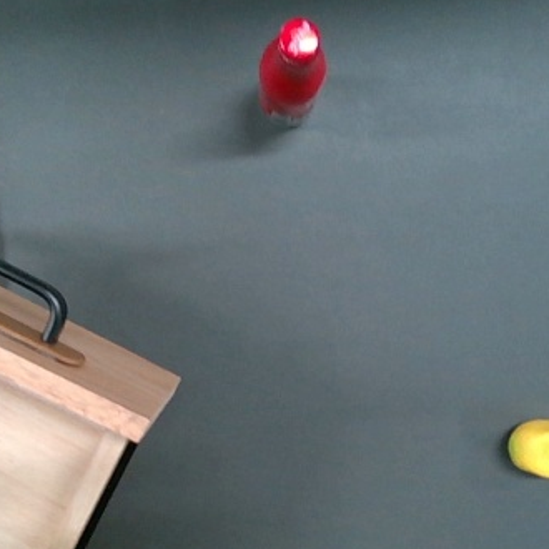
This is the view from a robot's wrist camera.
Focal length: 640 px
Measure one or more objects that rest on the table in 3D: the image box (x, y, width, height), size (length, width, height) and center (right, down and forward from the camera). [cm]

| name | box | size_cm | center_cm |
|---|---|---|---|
| red bottle | [260, 18, 66, 108] | [4.4, 4.1, 19.2] | [1.2, -15.0, 54.2] |

